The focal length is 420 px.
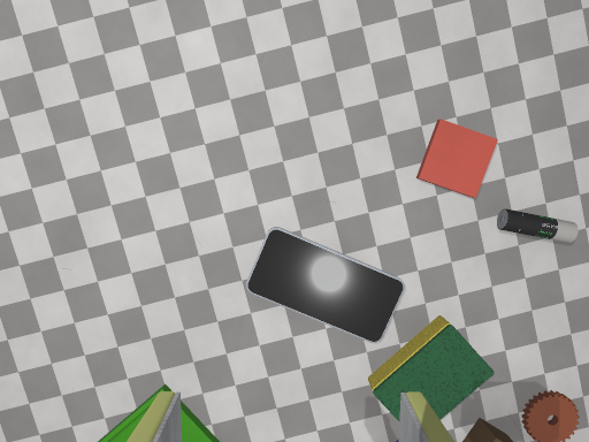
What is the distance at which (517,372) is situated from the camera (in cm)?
43.8

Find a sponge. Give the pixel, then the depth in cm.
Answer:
[431,370], 40.1 cm

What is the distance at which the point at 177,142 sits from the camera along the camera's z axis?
40.9 cm

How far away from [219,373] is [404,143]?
0.979 feet

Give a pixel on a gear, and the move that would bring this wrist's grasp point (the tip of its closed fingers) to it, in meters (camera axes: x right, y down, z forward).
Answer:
[547,409], offset (0.262, 0.133, 0.310)

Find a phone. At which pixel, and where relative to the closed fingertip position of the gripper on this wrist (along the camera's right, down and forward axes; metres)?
(324, 284), offset (0.031, 0.003, 0.294)

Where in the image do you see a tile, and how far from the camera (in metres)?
(457, 158), 0.406 metres

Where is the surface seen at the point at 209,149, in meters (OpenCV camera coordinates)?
(-0.083, -0.070, 0.410)

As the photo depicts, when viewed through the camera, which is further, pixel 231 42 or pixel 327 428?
pixel 327 428

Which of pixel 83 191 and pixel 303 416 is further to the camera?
pixel 303 416

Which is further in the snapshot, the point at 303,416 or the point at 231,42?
the point at 303,416

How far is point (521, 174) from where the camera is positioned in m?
0.418

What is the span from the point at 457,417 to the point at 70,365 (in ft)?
1.325

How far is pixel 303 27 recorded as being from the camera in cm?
40.1

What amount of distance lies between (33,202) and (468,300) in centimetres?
44.5

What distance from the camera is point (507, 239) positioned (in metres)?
0.424

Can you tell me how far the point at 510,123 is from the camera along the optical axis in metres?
0.413

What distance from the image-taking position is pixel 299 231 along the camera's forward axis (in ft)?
1.377

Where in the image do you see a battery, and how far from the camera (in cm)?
(537, 226), 40.2 cm

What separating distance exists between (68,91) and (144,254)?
17.2 centimetres

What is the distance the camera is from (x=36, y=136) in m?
0.406

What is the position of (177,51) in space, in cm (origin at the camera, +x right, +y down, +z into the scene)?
(-11.1, -16.2, 40.1)
